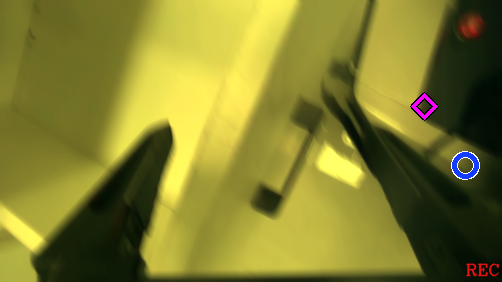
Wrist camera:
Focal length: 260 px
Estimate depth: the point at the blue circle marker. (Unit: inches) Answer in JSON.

{"value_in": 14.0}

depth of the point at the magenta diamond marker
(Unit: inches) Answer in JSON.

{"value_in": 14.6}

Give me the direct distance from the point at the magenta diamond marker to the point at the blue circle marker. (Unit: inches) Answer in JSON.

{"value_in": 3.8}

